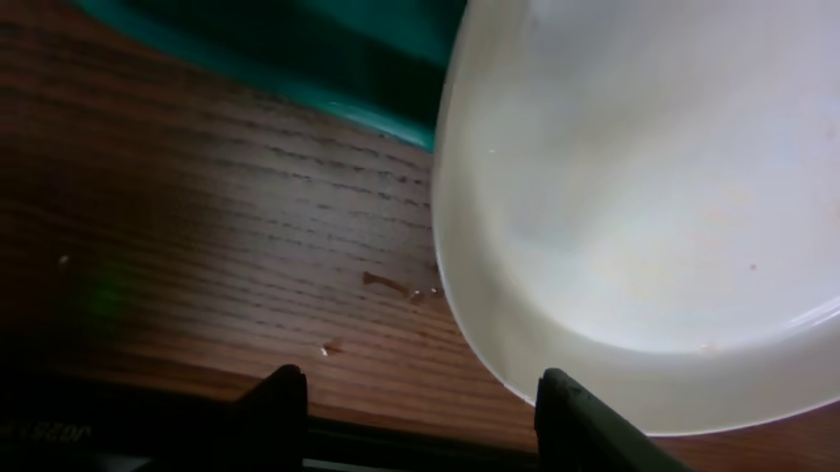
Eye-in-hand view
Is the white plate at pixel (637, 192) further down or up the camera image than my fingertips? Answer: up
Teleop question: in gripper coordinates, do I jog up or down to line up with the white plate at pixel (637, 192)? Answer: up
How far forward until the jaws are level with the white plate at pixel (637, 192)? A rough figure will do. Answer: ~5 centimeters
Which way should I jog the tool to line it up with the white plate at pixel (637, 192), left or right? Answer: right
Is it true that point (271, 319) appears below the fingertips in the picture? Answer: no
